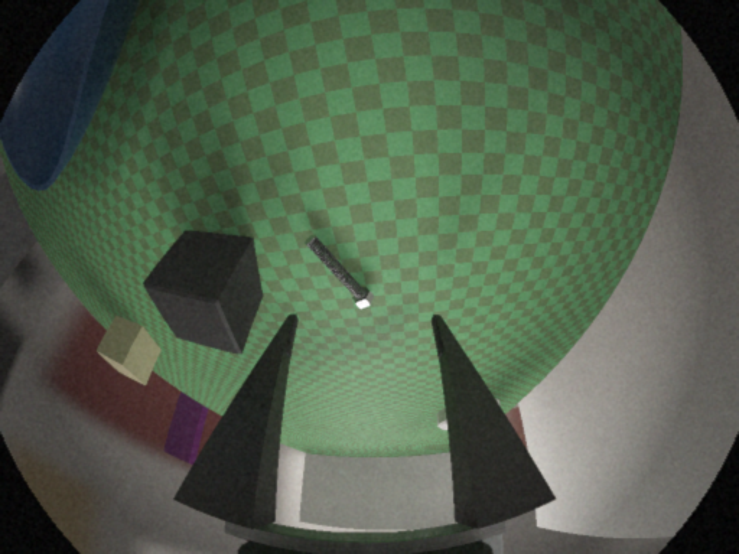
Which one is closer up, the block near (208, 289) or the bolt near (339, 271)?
The block.
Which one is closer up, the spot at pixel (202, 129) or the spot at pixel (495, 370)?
The spot at pixel (202, 129).
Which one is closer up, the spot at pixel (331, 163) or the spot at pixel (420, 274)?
The spot at pixel (331, 163).
